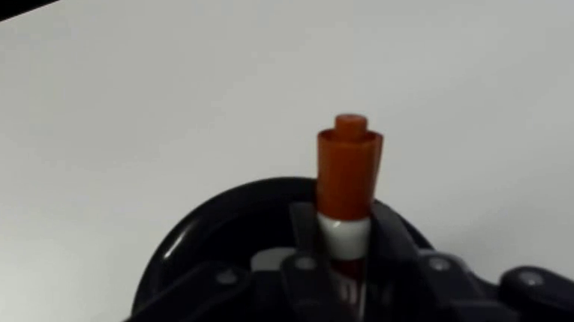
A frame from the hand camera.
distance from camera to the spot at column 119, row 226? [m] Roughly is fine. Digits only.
0.26
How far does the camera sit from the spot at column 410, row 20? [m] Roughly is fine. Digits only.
0.35
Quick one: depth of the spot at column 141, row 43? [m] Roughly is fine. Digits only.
0.31
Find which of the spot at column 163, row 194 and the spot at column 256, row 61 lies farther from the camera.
spot at column 256, row 61
